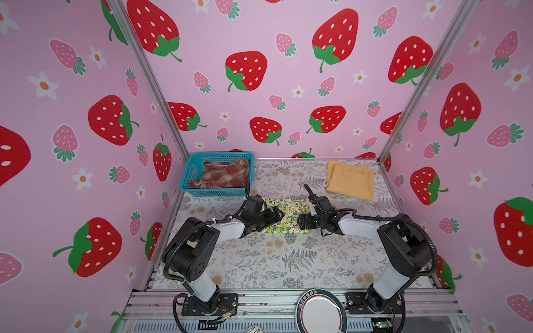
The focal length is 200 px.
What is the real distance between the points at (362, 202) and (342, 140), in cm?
37.5
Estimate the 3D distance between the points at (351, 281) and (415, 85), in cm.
91.3
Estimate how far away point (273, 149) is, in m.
1.203
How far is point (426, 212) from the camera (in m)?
0.901
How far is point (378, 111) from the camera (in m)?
1.038
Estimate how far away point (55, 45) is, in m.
0.515
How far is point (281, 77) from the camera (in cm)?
91.4
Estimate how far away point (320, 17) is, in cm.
74.5
